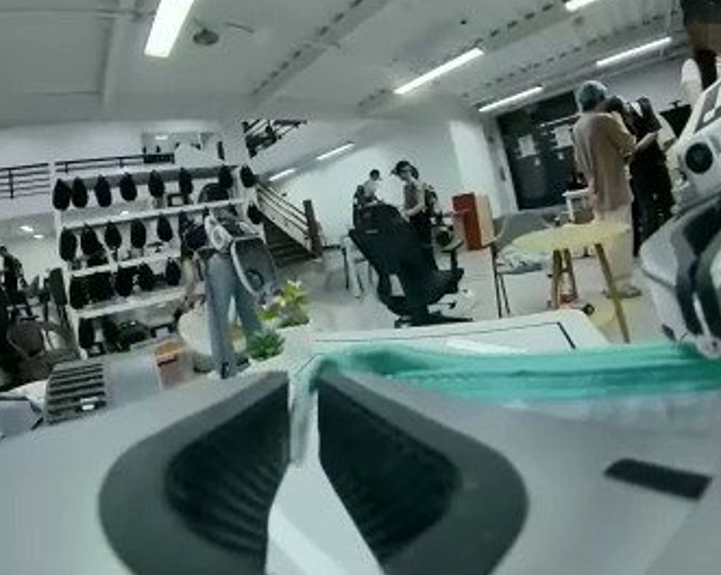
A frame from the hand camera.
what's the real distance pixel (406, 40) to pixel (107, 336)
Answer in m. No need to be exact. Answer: Around 4.22 m
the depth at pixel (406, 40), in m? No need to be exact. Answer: Around 3.01 m
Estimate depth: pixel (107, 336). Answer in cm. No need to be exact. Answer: Around 232 cm
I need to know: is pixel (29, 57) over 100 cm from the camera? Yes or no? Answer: Yes
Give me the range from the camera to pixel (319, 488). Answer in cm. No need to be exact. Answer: Around 31 cm
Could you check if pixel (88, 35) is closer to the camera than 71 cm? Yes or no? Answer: No
